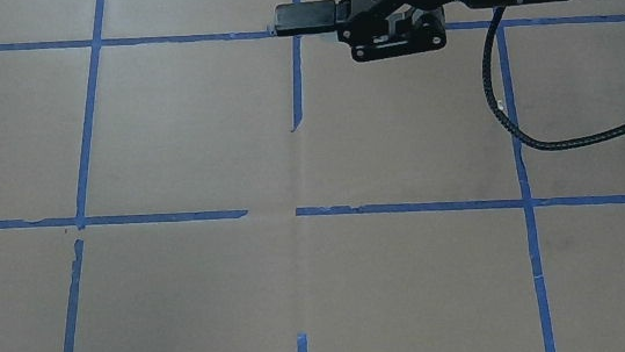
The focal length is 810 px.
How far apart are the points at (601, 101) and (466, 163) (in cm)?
17.2
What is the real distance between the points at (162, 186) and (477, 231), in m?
0.35
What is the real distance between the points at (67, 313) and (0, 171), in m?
0.20
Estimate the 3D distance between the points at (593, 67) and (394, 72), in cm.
23.0
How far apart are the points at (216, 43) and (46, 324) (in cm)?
39.1
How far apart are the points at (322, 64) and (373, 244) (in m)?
0.23
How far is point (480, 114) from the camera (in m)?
0.92
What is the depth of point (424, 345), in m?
0.81
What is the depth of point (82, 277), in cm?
86.5
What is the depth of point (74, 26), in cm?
100.1
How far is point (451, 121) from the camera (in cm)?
91.9
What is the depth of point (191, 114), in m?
0.94
